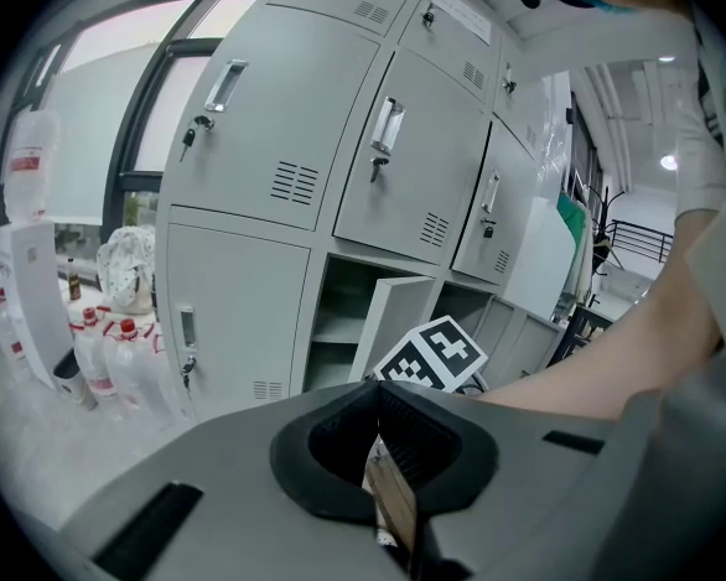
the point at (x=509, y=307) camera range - 46.7 centimeters
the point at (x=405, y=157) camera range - 29.6 centimeters
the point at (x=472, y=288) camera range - 48.9 centimeters
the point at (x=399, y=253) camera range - 36.7 centimeters
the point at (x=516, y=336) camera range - 42.8 centimeters
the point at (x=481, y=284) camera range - 48.8 centimeters
